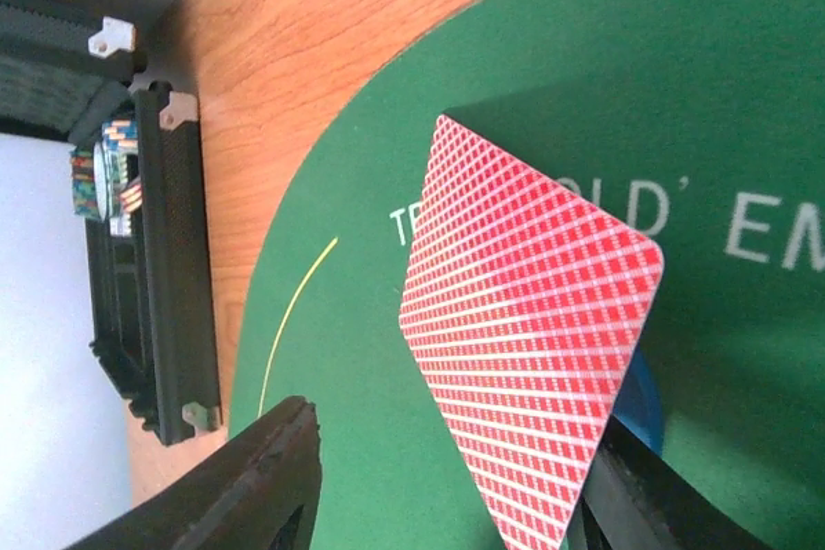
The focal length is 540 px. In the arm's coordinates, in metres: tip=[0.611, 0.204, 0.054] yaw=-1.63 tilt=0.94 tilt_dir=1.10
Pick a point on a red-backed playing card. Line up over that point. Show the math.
Red-backed playing card: pixel (531, 287)
Where the gripper would land: (490, 415)
Gap right in the picture ≈ 0.008 m
Gap up in the picture ≈ 0.025 m
Picture right, in the arm's axes = (cos(yaw), sin(yaw)) = (cos(-1.63), sin(-1.63)) = (-0.059, -0.998)
Picture up, in the arm's axes = (-sin(yaw), cos(yaw)) = (0.998, -0.059)
Move = gap right · picture right + gap up · picture up = 0.008 · (-0.059, -0.998) + 0.025 · (0.998, -0.059) = (0.024, -0.009) m
New position = tip + move = (0.611, 0.204) + (0.024, -0.009) = (0.635, 0.195) m
Distance to move = √(0.024² + (-0.009)²) = 0.026 m
Lined up before moving (within 0.02 m)? 0.026 ≥ 0.02, so no
